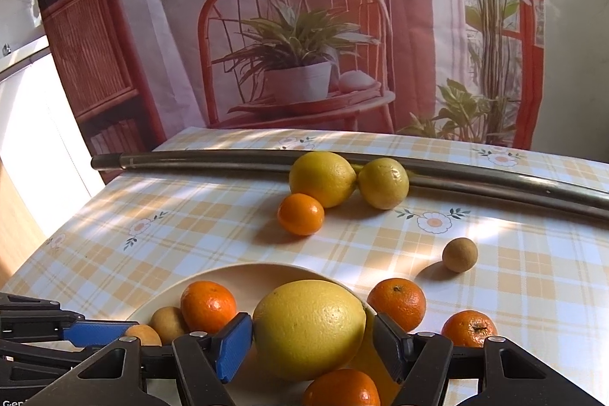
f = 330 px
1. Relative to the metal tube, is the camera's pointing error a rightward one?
no
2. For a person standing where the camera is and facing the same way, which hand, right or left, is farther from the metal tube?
left
